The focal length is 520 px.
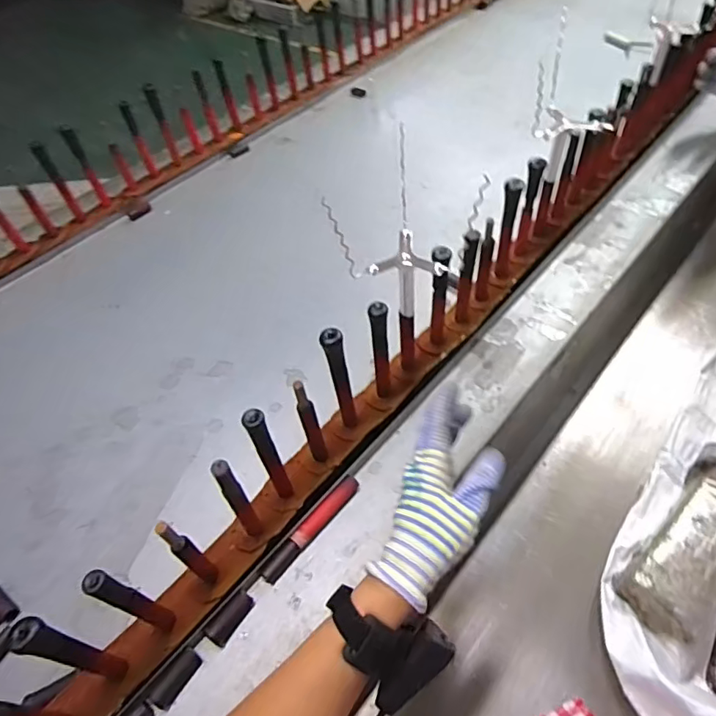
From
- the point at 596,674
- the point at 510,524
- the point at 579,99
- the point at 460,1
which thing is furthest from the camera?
the point at 460,1

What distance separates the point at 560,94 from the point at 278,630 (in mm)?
1122

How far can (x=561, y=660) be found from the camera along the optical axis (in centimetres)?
60.1

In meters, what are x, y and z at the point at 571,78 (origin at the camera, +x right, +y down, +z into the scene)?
(0.456, -0.595, 1.112)

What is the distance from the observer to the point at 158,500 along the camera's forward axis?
22.84 inches

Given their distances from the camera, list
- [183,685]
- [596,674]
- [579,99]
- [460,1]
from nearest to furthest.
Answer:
[183,685] → [596,674] → [579,99] → [460,1]

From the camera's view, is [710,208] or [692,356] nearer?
[692,356]

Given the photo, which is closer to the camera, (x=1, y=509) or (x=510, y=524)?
(x=1, y=509)

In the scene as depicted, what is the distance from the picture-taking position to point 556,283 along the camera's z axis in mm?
737

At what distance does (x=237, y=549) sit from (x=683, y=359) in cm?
76.0

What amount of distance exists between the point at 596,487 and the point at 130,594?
599 millimetres

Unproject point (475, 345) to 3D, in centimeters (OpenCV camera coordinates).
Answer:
(15.1, -1.7, 67.6)

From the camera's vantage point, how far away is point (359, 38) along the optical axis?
47.08 inches

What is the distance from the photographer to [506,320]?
2.295ft

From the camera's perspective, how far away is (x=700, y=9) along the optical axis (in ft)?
2.92

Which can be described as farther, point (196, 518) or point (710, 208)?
point (710, 208)

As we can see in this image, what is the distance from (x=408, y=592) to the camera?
1.272ft

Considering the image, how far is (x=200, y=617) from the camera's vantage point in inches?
19.01

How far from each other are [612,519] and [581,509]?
3.9 centimetres

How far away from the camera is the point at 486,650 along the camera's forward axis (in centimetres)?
61.8

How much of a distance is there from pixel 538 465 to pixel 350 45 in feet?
3.32

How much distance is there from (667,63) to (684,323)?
424 millimetres

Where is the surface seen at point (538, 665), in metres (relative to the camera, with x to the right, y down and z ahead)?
(0.208, 0.354, 0.602)
